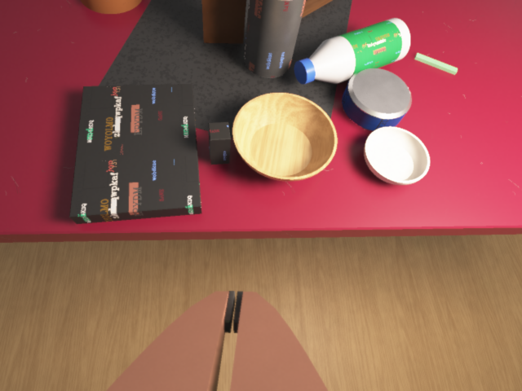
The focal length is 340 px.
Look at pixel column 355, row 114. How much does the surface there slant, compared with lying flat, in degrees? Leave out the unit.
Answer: 90
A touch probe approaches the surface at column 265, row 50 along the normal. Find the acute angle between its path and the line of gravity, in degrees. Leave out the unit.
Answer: 90
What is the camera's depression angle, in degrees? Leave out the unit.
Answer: 63
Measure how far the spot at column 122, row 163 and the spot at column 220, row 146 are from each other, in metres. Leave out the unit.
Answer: 0.107
